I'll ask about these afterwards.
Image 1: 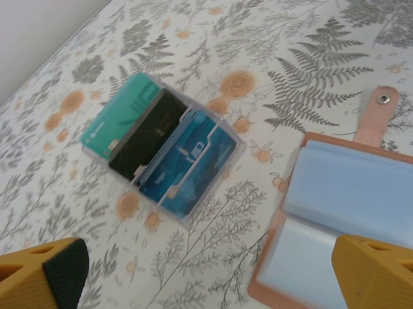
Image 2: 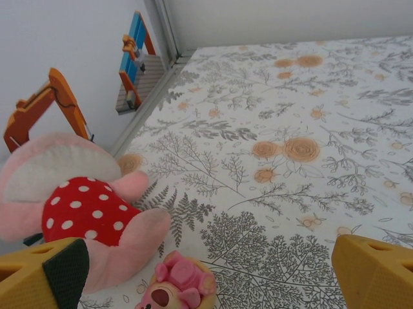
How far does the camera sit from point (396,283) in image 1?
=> 6.4 centimetres
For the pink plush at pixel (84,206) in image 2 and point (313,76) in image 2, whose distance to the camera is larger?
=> Point (313,76) in image 2
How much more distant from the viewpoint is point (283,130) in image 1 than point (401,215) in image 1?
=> 6.8 centimetres
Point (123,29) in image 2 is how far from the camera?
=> 45.3 centimetres
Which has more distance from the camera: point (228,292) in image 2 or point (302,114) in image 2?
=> Point (302,114) in image 2
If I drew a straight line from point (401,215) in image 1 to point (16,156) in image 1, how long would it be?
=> 46.5 centimetres
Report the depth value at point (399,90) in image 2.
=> 32.6 centimetres
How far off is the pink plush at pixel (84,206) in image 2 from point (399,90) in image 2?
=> 39.3 centimetres
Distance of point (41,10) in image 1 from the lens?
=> 45.3 centimetres
